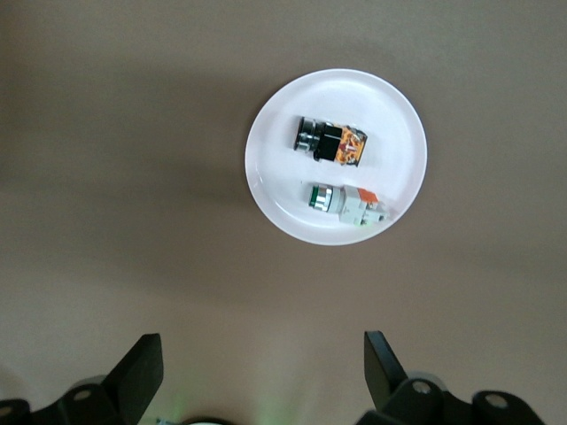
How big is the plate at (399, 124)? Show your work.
Real span ≈ 18.6 cm
Opposite edges: (244, 157), (427, 157)
Span in pixels = 427 − 244 = 183 px
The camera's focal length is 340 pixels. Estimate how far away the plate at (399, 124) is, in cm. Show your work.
Depth = focal length × real span / span in pixels = 340 × 18.6 / 183 = 34.6 cm
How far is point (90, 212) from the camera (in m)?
0.41
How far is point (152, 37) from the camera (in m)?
0.33
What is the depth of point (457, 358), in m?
0.47
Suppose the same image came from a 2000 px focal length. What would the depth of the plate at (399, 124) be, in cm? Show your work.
Depth = focal length × real span / span in pixels = 2000 × 18.6 / 183 = 203.3 cm
